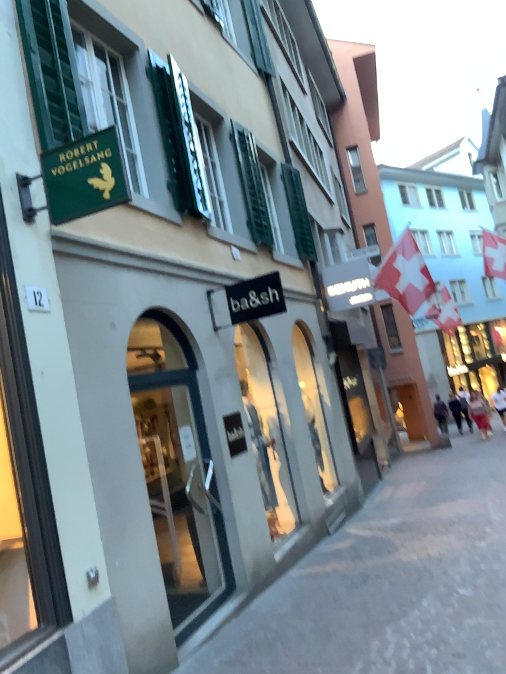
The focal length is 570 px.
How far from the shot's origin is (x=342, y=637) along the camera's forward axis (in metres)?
3.83

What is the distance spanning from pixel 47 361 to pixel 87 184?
1067mm

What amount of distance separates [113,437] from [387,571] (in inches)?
109

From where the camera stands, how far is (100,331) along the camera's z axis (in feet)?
13.1

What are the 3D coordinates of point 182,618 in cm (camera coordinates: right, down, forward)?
(-54, 224, 439)

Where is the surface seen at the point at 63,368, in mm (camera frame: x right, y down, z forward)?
(-1154, 238, 3480)

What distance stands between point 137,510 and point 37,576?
3.10ft

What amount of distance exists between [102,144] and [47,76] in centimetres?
105

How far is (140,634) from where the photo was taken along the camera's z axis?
11.9 ft

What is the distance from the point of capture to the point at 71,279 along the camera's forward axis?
378 cm

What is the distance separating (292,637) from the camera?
398 centimetres

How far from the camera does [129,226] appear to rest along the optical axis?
4.75 meters

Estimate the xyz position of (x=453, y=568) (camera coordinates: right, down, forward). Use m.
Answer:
(1.68, 1.99, 4.73)

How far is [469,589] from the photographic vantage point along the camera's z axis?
4262mm

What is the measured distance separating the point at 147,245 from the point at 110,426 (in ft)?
5.32

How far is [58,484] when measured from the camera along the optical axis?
3.22 meters

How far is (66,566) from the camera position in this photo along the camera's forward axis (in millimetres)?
3145
